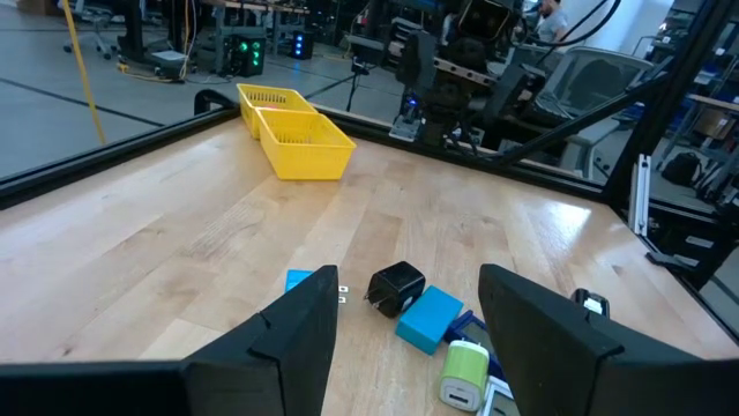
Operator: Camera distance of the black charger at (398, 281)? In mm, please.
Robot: about 316 mm
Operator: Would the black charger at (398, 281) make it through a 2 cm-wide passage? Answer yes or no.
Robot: no
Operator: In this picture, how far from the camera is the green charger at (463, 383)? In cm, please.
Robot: about 24.4 cm
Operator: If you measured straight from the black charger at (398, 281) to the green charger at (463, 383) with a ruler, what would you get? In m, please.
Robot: about 0.097 m
